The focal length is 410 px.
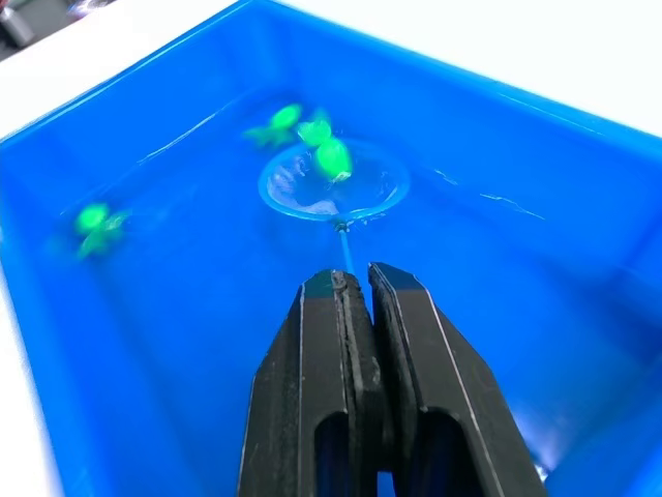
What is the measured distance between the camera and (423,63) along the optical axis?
178 millimetres

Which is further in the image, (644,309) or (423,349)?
(644,309)

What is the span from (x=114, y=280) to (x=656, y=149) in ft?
0.832

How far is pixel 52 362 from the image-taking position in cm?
13.2

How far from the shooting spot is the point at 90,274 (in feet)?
0.752

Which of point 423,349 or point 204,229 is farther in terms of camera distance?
point 204,229

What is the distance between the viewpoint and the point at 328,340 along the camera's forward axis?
0.064 metres

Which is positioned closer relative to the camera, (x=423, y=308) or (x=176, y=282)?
(x=423, y=308)

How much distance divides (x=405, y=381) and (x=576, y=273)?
0.141 metres

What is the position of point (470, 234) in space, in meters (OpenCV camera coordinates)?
(0.066, -0.005, 0.191)

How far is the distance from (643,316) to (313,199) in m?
0.147

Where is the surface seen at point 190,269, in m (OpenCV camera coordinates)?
(-0.076, 0.013, 0.220)

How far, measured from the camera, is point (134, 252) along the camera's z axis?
0.784 ft

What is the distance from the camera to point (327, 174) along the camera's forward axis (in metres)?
0.209

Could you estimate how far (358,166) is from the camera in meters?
0.213

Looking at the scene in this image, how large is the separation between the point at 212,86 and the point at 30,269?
0.153 m

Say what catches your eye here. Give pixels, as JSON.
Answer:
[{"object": "net", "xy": [334, 185]}]

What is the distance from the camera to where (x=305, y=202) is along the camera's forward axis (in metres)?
0.202
